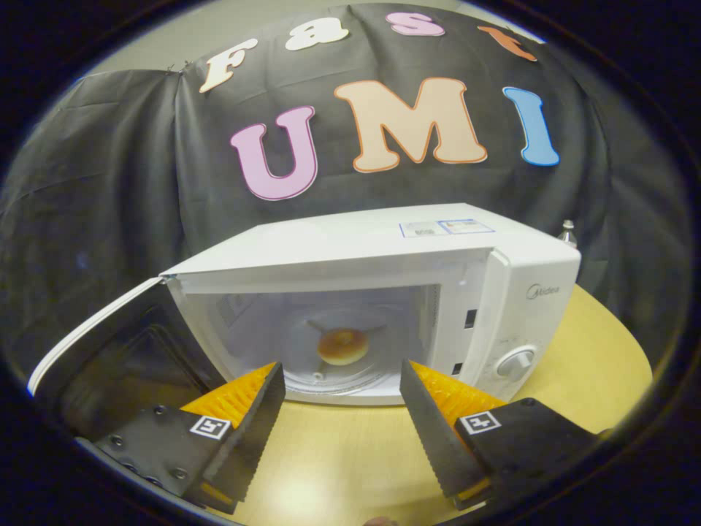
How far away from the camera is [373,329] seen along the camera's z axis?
0.378 metres

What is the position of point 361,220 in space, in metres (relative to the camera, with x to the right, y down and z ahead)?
(0.016, -0.068, 0.324)

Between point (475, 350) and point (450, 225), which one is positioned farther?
point (450, 225)

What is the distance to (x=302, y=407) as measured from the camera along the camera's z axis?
279mm

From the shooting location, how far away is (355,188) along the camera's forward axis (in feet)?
1.957

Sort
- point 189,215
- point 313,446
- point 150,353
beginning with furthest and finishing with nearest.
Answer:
point 189,215
point 313,446
point 150,353

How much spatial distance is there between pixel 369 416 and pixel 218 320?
0.844 ft

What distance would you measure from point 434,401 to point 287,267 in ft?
0.496

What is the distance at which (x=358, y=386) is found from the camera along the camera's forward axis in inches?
10.40

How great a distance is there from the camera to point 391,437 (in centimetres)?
21.4

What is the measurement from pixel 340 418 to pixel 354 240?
27.0 centimetres

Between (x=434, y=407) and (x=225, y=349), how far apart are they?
28.4 cm

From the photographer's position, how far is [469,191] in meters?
0.544

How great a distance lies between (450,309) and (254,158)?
0.694 meters

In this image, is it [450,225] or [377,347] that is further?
[377,347]

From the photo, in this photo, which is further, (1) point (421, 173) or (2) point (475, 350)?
(1) point (421, 173)

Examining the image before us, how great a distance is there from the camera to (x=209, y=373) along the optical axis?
0.235 meters

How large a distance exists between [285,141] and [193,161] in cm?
35.8

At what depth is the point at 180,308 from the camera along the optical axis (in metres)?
0.208

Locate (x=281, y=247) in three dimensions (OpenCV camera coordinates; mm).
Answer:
(-74, -19, 244)

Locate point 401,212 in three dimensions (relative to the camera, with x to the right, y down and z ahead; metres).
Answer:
(0.079, -0.088, 0.346)

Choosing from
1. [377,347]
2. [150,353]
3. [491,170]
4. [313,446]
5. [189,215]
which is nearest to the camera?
[150,353]

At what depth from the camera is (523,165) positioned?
47.2 cm
